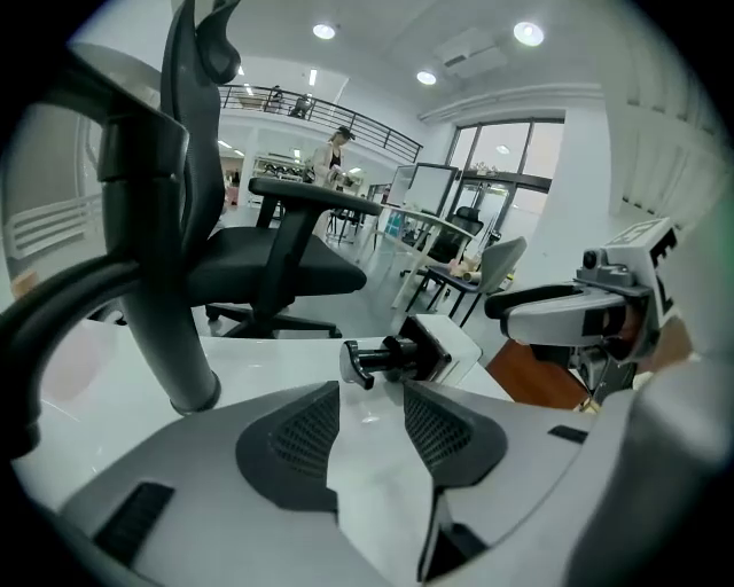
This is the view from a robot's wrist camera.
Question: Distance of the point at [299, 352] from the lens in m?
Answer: 0.17

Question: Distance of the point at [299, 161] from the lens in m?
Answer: 4.12

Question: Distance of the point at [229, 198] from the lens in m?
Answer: 3.69

